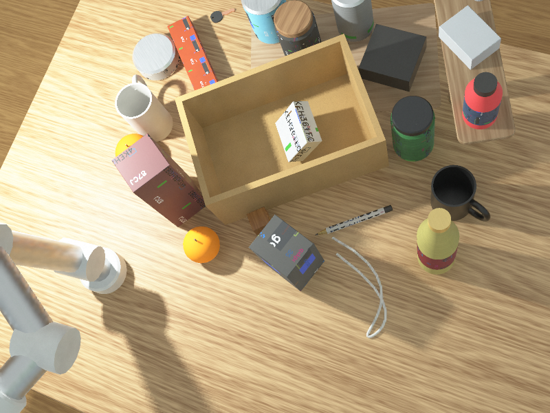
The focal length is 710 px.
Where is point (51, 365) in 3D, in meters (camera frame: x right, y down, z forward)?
(-0.271, 0.193, 0.866)

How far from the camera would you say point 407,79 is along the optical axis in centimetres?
120.6

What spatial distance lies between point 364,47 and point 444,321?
504 millimetres

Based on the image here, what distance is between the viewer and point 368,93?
1.256 m

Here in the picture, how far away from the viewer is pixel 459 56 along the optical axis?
41.61 inches

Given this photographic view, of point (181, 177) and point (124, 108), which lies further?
point (124, 108)

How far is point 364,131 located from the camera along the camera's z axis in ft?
4.051

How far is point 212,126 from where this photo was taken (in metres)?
1.295

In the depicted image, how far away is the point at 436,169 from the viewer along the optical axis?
1194 mm

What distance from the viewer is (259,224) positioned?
1.194m

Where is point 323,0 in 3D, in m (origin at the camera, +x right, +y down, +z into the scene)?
(0.138, -0.588, 2.033)

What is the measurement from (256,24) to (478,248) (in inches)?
21.28

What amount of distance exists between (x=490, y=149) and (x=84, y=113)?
2.452 feet

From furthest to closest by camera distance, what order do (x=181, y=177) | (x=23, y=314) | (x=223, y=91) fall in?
1. (x=223, y=91)
2. (x=181, y=177)
3. (x=23, y=314)

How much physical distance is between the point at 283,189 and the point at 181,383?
36.1 cm

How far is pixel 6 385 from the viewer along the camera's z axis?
34.22 inches

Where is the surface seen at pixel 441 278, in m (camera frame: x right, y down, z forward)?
(0.266, 0.115, 1.143)

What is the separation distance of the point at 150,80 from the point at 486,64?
0.625 metres

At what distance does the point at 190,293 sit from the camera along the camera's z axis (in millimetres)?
1219

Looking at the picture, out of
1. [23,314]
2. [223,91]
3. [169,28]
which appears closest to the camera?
[23,314]

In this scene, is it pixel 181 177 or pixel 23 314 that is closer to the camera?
pixel 23 314

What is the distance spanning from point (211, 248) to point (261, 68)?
1.012ft

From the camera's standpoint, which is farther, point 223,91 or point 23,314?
point 223,91
